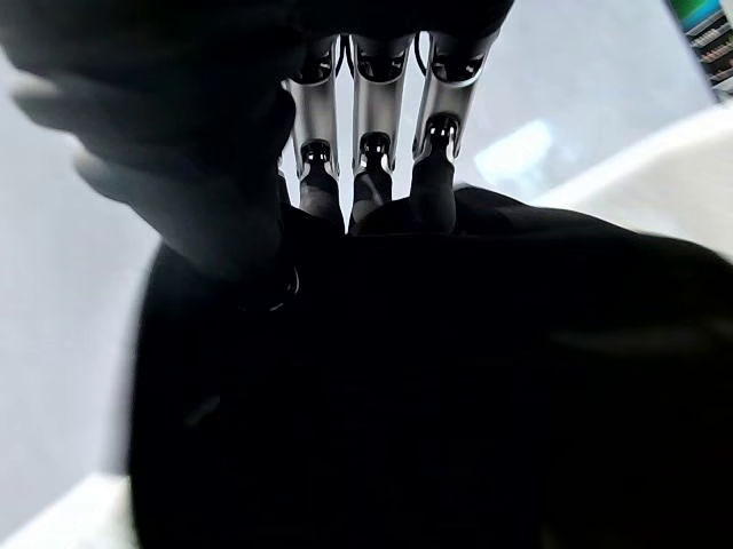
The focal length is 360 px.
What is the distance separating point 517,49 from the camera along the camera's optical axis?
445 mm

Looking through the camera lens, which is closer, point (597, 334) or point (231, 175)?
point (231, 175)

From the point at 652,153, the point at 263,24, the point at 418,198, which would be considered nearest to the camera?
the point at 263,24

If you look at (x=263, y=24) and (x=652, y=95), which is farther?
(x=652, y=95)

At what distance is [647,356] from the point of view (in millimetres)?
126

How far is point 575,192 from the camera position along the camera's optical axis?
43.7 cm

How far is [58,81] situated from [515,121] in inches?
19.54

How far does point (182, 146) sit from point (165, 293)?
0.04 meters

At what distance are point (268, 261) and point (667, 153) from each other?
0.54 metres

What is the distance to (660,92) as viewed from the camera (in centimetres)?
42.4

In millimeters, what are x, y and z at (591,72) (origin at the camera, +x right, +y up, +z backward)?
(294, 264, -433)

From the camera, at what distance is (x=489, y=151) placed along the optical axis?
17.88 inches

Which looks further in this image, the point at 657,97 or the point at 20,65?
the point at 657,97

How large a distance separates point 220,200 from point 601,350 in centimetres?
13.2

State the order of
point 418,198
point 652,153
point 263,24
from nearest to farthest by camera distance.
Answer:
point 263,24
point 418,198
point 652,153

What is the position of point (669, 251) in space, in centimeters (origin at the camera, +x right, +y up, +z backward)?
(14.4, 1.8, -16.1)

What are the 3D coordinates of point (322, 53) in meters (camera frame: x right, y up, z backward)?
(-0.009, 0.086, -0.130)

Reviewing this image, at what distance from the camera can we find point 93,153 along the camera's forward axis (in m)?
0.07

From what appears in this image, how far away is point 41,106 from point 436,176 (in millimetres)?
101

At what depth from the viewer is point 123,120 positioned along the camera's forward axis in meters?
0.07

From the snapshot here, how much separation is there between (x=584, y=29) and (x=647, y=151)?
6.59 inches

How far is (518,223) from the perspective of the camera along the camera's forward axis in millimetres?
122

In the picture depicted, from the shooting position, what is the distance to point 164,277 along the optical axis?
92 mm
